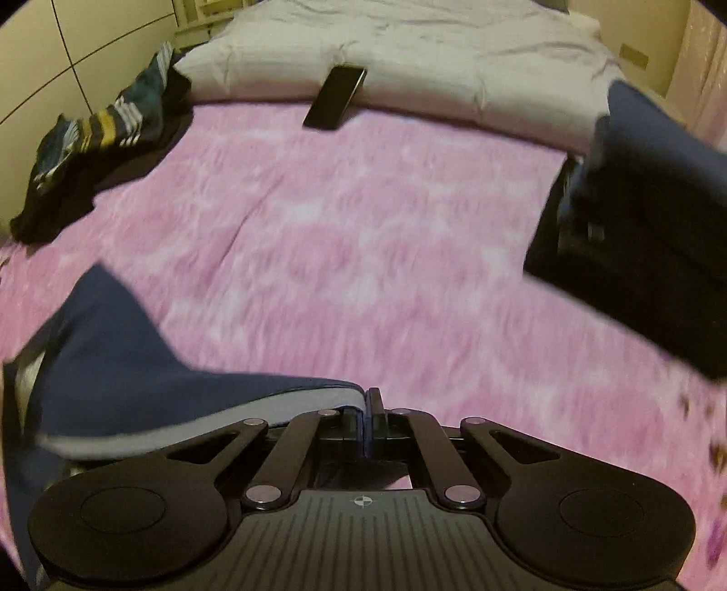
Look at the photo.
Question: Give a pixel on a dark flat phone, and its distance along the optical axis in mm.
Answer: (336, 97), 518 millimetres

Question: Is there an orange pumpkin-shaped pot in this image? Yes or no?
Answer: No.

Question: Work out how far the rumpled white duvet at (409, 54) is from the camera's viewpoint.
Answer: Around 544 millimetres.

